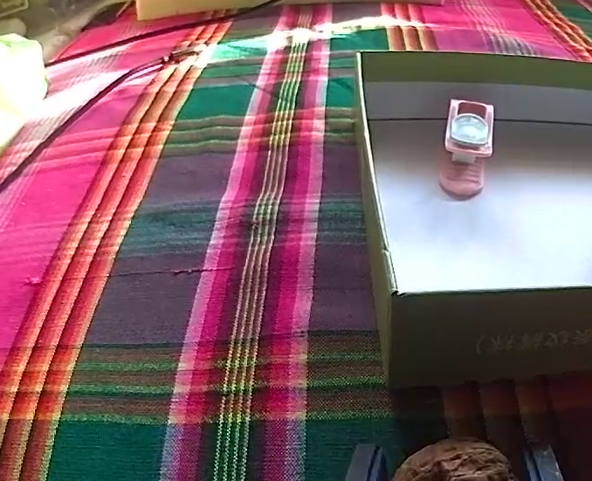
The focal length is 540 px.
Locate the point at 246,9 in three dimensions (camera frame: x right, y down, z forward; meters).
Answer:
(-0.049, -0.184, 0.404)

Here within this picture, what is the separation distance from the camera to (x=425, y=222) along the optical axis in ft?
0.606

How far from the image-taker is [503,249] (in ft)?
0.564

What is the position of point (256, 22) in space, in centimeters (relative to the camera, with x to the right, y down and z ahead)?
(-3.7, -16.0, 37.6)

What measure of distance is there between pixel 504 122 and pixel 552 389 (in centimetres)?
14.5

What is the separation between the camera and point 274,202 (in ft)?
0.664

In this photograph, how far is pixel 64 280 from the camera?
7.37 inches

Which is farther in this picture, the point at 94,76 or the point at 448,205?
the point at 94,76

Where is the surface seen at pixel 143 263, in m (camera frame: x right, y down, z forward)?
(-0.055, 0.007, 0.188)

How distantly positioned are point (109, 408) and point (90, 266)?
0.208ft

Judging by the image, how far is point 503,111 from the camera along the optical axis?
0.763 feet

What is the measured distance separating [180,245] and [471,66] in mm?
142

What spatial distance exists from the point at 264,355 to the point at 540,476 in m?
0.085

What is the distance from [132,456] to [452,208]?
13.5 cm

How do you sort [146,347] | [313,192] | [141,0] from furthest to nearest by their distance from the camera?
1. [141,0]
2. [313,192]
3. [146,347]

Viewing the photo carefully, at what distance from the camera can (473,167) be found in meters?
0.193

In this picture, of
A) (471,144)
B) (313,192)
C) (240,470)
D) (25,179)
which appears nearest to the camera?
(240,470)

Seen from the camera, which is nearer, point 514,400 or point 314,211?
point 514,400

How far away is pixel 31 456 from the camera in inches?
5.34

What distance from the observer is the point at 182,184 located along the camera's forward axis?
22.2 cm

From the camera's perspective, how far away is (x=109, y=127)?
0.877 ft

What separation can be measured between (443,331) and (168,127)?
0.187 metres

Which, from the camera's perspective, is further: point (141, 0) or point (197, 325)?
point (141, 0)
